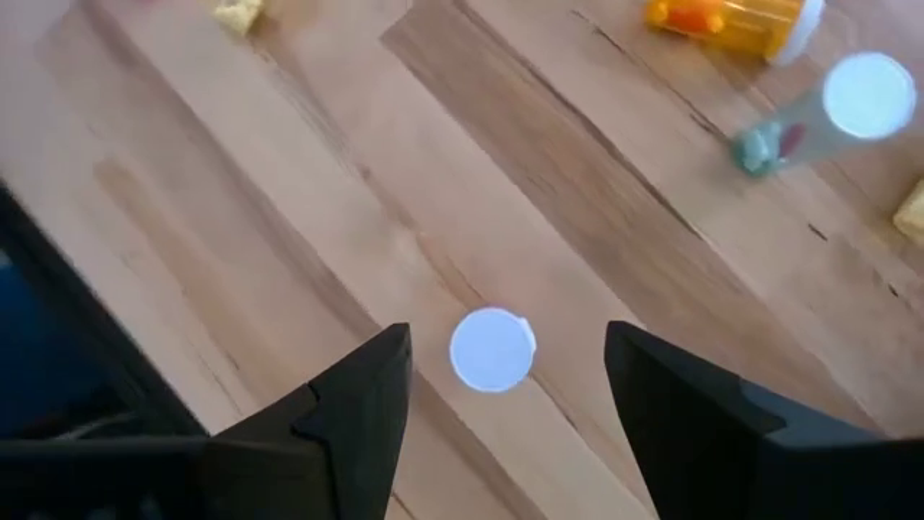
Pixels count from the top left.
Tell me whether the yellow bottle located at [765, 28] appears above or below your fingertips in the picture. above
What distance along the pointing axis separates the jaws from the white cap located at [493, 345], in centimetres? 3.1 cm
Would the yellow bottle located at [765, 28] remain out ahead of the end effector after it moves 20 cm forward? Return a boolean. false
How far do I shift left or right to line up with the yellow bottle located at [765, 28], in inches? 4.4 in right
